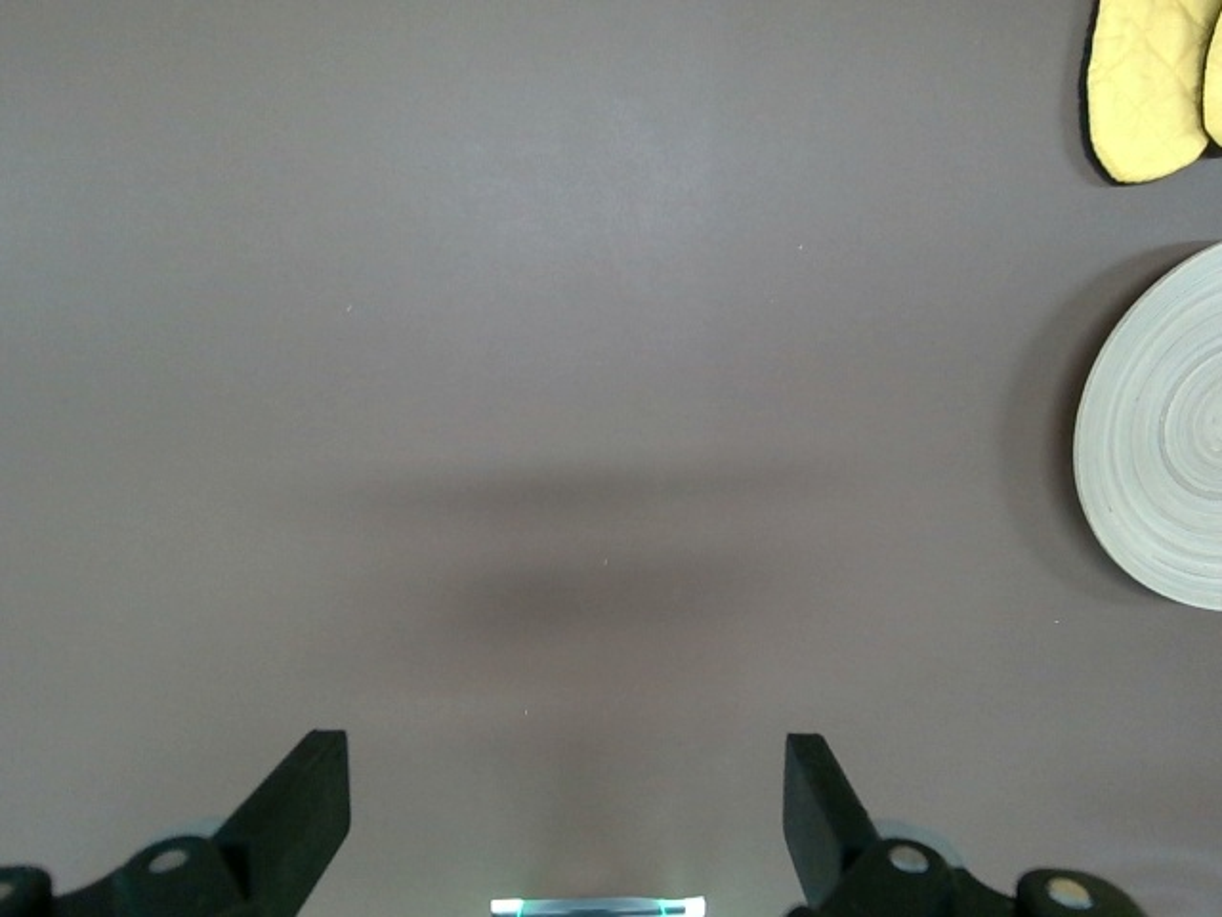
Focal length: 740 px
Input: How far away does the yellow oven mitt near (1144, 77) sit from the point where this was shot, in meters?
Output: 0.523
